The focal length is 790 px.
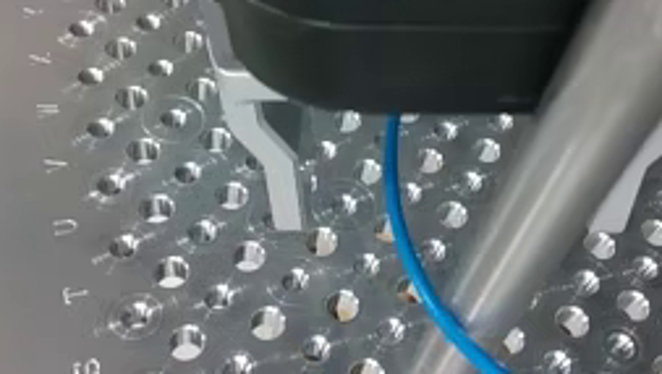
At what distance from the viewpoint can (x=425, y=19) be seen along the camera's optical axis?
81 mm

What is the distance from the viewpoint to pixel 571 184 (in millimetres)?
88

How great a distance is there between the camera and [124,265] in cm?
20.8

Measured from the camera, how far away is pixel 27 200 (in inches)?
8.50

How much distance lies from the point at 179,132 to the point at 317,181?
0.043 meters

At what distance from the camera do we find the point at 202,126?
0.237m

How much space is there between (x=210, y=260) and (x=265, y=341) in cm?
2.7

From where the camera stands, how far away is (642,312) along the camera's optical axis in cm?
21.9

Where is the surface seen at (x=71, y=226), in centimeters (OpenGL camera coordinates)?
(-6.7, -1.0, -21.3)

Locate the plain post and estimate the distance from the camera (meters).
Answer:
[558, 160], 0.087 meters

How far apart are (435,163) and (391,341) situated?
0.199 ft

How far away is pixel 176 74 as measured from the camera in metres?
0.247

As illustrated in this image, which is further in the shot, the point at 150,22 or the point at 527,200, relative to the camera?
the point at 150,22

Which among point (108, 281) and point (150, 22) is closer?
point (108, 281)

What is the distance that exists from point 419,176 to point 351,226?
0.093ft

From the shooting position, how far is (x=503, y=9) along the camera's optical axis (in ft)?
0.259

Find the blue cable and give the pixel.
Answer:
(417, 278)

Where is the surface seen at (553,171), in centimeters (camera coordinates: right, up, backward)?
(2.5, 0.2, -8.9)

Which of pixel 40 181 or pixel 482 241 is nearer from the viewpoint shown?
pixel 482 241
